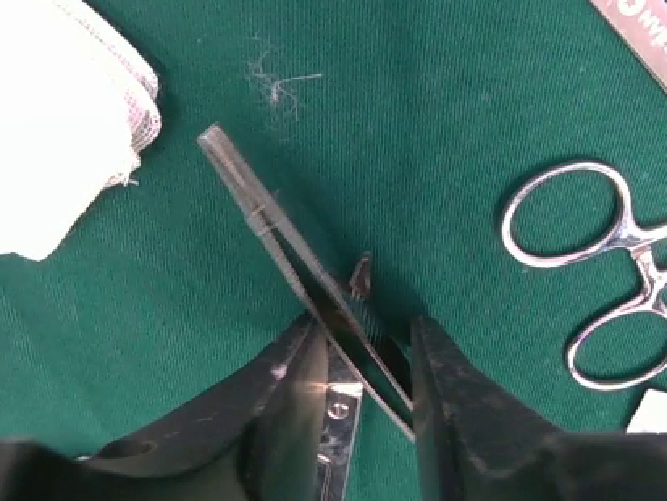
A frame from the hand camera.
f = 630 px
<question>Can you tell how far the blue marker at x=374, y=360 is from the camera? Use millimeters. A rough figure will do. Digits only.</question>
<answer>blue marker not visible</answer>
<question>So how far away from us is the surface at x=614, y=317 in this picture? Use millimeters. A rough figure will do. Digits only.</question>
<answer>144</answer>
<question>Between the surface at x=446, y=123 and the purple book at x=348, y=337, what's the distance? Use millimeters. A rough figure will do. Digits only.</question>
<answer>not in the image</answer>
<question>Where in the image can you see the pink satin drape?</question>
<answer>not in this picture</answer>
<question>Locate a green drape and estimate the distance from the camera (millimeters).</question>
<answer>x=404, y=57, 120 millimetres</answer>
